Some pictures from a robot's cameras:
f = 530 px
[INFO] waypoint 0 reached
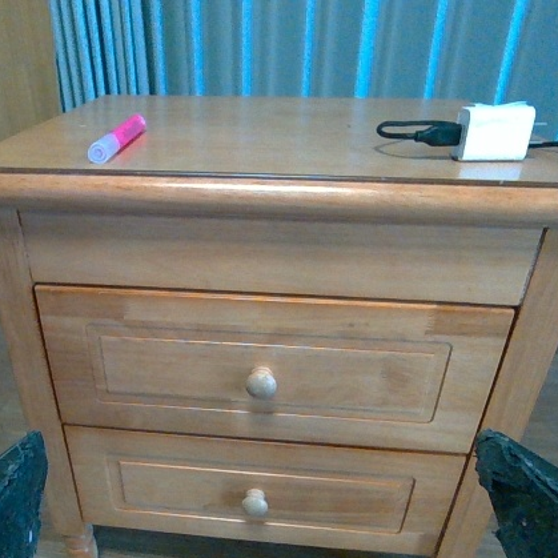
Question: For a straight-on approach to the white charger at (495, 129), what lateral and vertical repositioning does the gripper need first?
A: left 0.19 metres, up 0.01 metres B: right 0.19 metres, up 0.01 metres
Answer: B: right 0.19 metres, up 0.01 metres

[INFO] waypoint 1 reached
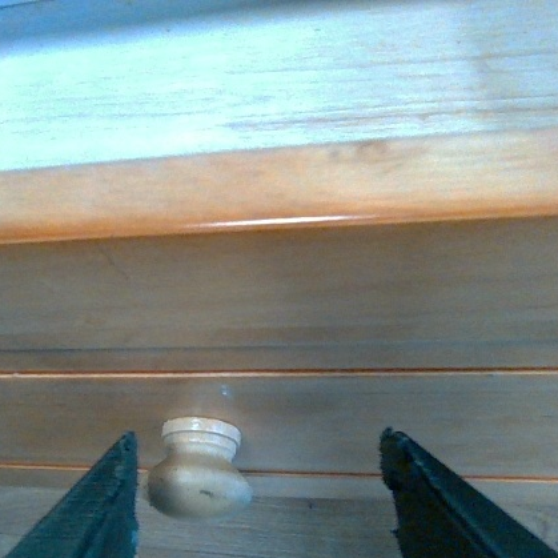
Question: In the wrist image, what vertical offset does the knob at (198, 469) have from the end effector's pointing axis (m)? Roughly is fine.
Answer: down 0.01 metres

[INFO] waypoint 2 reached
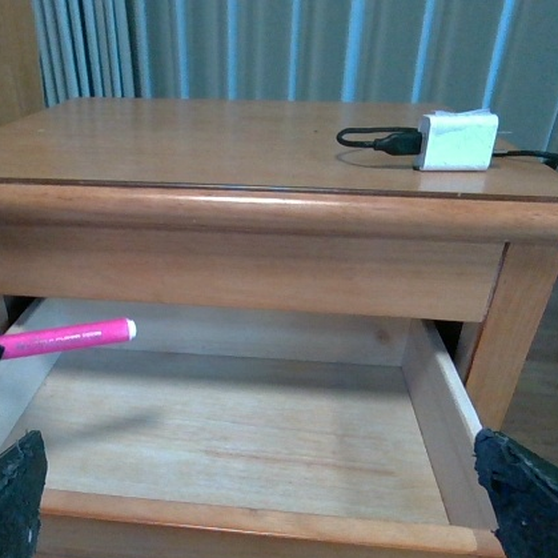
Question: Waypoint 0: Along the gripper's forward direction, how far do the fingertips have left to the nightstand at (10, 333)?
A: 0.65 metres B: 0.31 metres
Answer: B: 0.31 metres

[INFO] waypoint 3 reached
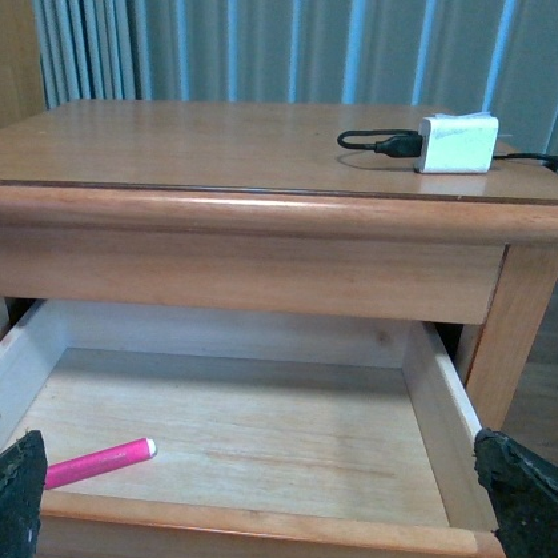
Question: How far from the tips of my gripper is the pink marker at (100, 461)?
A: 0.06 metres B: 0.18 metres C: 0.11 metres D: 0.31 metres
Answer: D: 0.31 metres

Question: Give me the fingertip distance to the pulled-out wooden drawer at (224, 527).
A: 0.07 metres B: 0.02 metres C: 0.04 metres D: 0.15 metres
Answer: D: 0.15 metres

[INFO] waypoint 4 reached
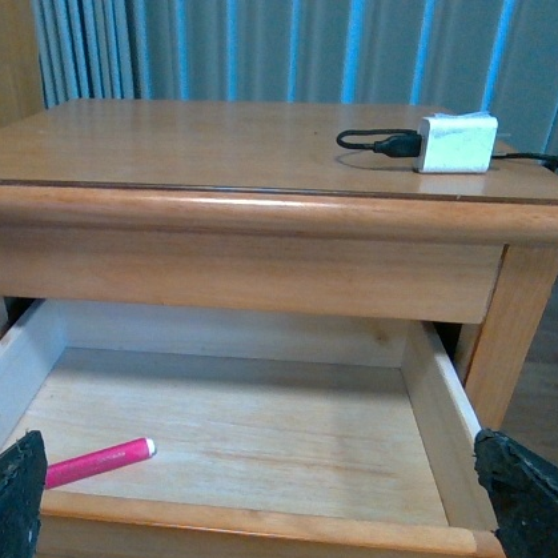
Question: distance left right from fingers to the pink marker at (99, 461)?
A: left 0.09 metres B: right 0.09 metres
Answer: A: left 0.09 metres

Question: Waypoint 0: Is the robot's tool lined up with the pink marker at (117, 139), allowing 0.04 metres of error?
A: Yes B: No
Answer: B: No

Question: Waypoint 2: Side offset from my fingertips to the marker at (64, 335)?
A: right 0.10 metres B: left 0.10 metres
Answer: B: left 0.10 metres

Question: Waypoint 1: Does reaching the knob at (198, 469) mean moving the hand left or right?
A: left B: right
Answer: A: left

